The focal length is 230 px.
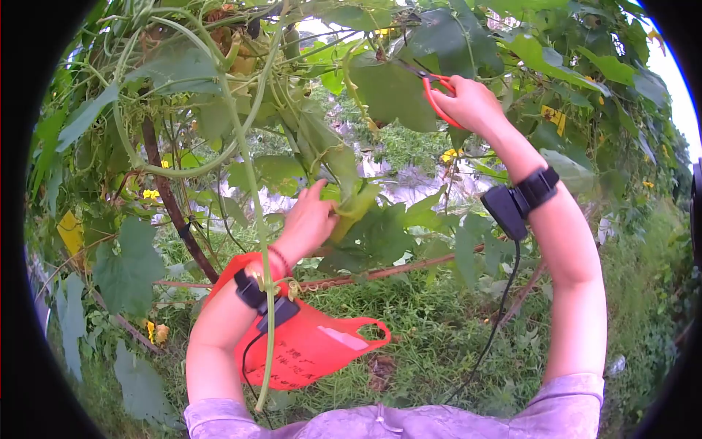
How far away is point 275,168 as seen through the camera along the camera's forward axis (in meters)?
0.563

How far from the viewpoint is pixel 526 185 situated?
0.650 ft

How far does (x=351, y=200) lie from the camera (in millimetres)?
381

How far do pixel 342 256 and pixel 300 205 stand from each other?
0.189 m

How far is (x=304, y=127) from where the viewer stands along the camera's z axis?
39.5cm

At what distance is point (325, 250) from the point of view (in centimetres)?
50.7

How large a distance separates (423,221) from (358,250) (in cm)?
19.5

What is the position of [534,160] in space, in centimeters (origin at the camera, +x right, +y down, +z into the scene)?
(18.1, -5.8, 18.8)

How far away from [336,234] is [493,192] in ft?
0.904

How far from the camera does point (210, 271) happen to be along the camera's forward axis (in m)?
0.464

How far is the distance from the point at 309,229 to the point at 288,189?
0.415 metres

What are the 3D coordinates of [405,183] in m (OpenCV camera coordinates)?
(0.492, -0.396, 2.813)

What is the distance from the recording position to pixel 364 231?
21.71 inches

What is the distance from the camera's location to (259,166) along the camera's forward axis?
0.534 m

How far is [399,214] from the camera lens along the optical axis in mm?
521

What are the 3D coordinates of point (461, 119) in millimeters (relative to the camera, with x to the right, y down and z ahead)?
(113, -114, 235)
